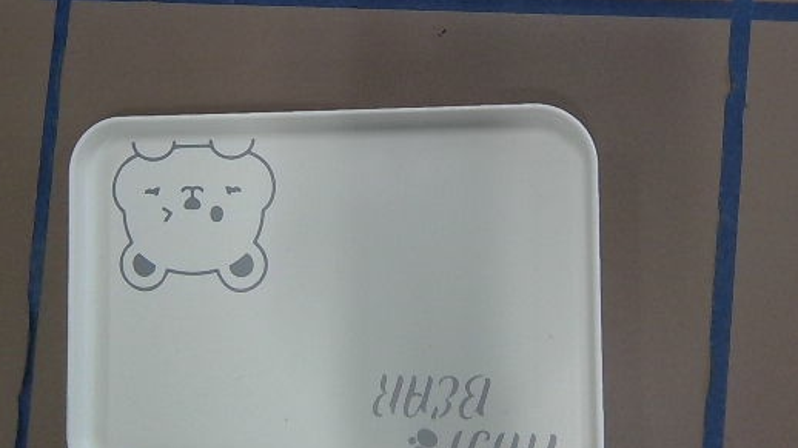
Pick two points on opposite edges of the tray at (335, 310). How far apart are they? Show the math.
Actual size ~ 31.2 cm
Edges: (70, 314), (598, 314)
Apparent size = 598 - 70 = 528 px
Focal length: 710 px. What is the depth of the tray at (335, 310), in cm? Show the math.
Distance = focal length * actual size / apparent size = 710 * 31.2 / 528 = 42.0 cm
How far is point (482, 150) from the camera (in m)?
0.40
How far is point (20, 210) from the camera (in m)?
0.45
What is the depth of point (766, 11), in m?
0.38
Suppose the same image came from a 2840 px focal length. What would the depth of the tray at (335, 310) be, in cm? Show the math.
Distance = focal length * actual size / apparent size = 2840 * 31.2 / 528 = 167.8 cm
